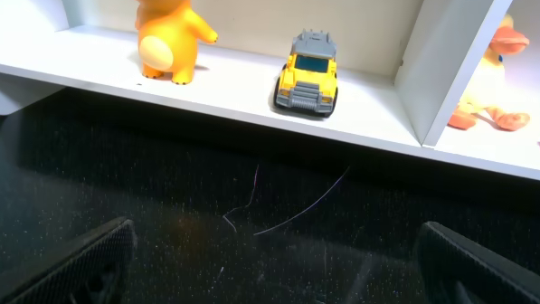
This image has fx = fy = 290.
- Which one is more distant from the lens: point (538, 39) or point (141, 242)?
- point (538, 39)
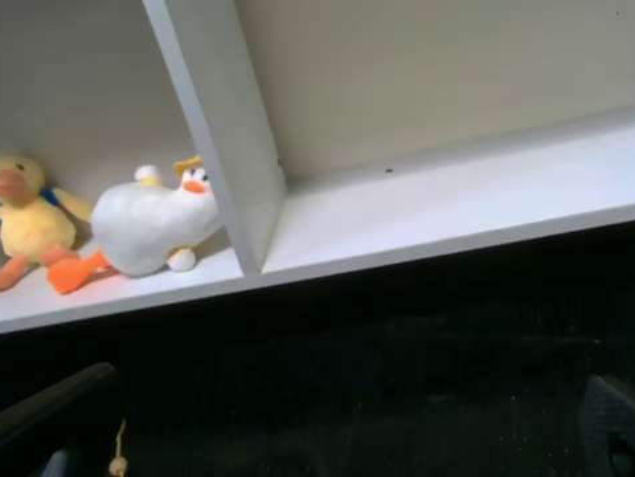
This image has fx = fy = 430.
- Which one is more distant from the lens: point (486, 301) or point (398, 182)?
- point (398, 182)
